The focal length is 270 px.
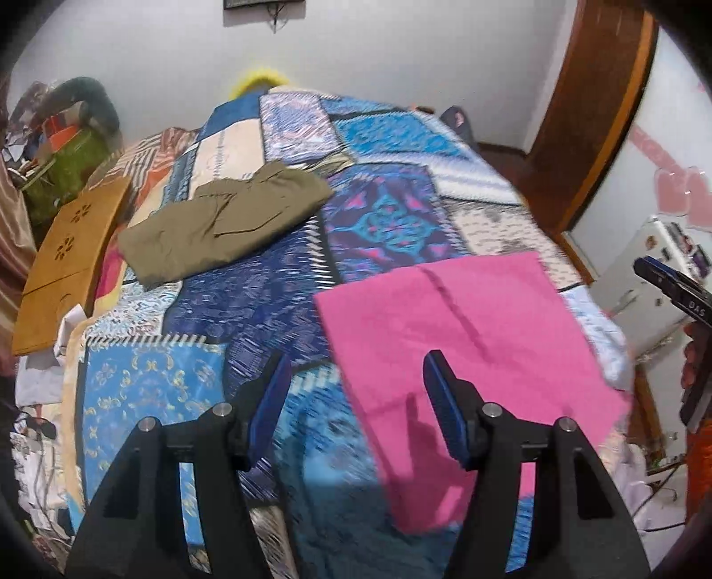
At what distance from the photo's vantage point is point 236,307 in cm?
28.6

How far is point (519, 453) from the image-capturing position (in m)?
0.053

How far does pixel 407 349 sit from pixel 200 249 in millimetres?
299

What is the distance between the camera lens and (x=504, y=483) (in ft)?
0.147

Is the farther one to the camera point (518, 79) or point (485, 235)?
point (518, 79)

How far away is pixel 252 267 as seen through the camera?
323mm

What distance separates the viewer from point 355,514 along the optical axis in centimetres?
12.7

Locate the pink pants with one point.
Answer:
[463, 330]

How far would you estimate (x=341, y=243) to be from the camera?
0.319m

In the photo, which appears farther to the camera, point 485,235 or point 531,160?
point 531,160

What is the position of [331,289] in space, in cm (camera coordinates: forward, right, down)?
(24.0, -2.3, 0.2)

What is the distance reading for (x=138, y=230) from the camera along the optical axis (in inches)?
13.05

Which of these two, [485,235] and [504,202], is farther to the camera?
[504,202]

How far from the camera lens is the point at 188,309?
25.9cm

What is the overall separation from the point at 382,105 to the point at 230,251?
62.6 cm

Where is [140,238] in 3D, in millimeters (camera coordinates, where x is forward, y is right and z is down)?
(322, -337, -77)

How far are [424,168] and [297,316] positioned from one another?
1.150 ft

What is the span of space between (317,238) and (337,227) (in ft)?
0.109
